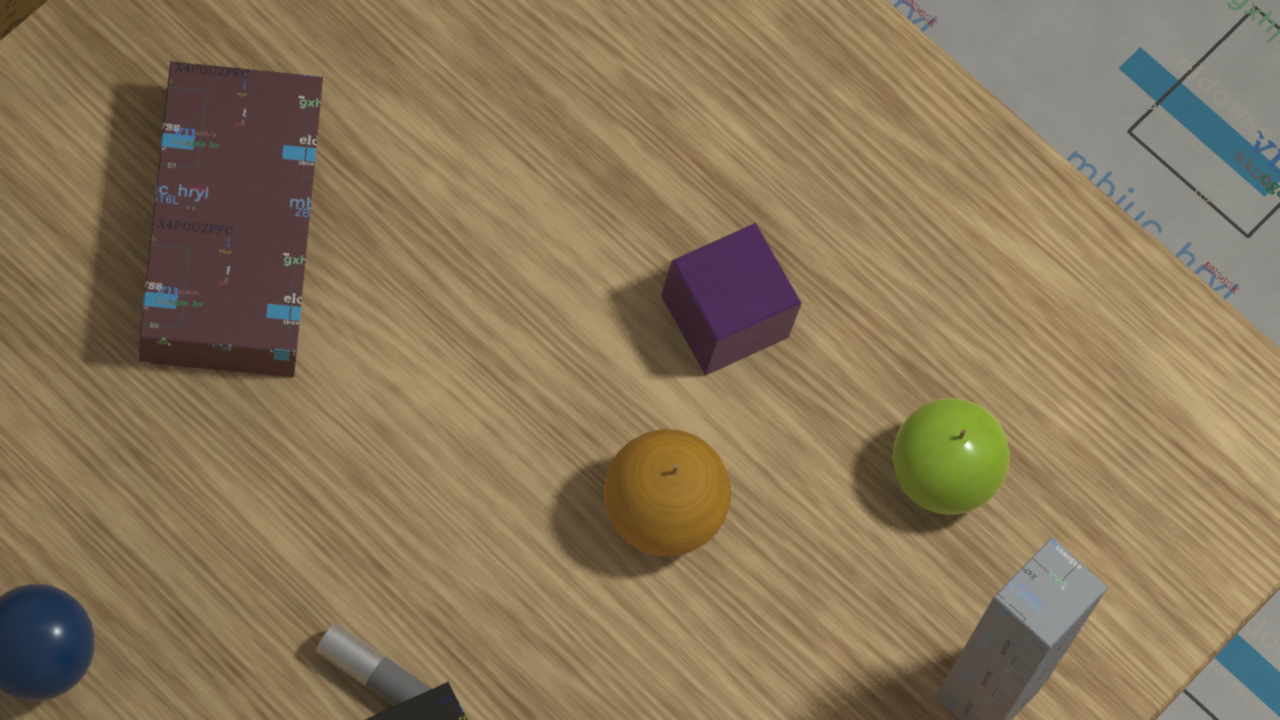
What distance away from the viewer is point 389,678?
2.505 metres

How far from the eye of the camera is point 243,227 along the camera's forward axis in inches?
101.47

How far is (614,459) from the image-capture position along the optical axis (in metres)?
2.547

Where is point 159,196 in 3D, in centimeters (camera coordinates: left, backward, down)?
(28.5, -257.9, -9.7)

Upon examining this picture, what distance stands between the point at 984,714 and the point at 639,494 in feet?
0.778

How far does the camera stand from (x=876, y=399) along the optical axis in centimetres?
262.6

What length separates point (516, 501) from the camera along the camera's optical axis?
2576mm

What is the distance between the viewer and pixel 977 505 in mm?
2572

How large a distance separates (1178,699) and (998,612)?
45.81 inches

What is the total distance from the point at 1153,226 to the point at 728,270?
1.169 m

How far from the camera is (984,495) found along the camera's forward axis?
8.414 feet

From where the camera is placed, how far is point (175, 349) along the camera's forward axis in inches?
100.74

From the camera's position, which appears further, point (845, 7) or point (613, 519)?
point (845, 7)

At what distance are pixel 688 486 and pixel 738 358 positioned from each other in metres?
0.129

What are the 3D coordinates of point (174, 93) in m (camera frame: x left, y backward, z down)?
(0.279, -2.605, -0.159)
